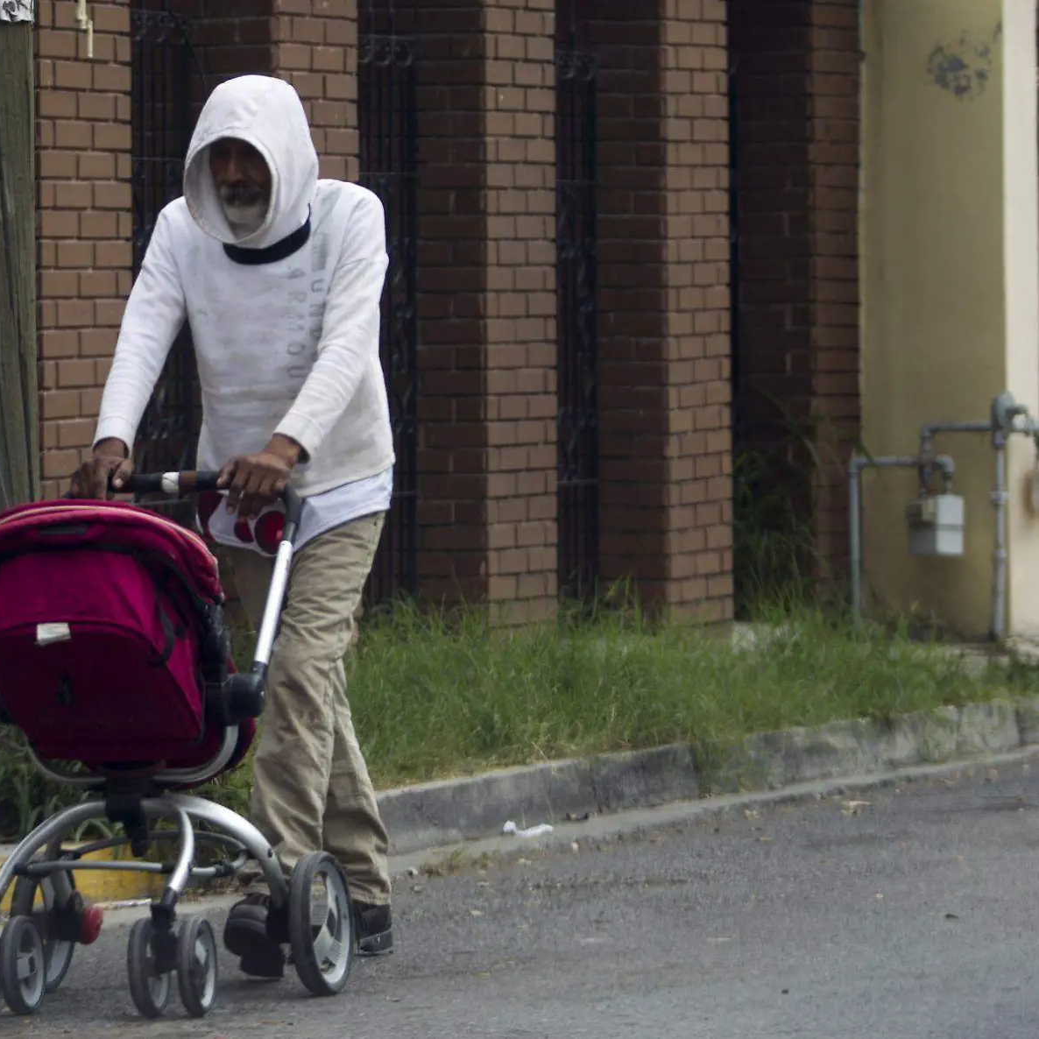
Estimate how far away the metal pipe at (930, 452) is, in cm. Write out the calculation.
Edges: (921, 484), (989, 420)
Real size ≈ 39.9 cm
Size in pixels = √((989 − 921)² + (484 − 420)²) = 93 px
Focal length ≈ 5780 px
Depth = focal length × real size ÷ size in pixels = 5780 × 39.9 ÷ 93 = 2479.8 cm
